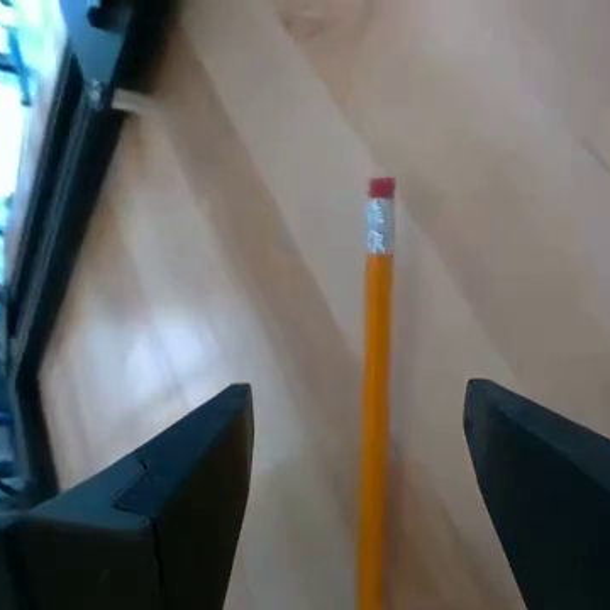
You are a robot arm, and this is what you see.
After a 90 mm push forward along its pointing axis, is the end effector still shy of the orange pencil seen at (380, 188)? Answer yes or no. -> No
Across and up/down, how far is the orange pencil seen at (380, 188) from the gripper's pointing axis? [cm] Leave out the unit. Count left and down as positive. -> [-1.1, -3.5]
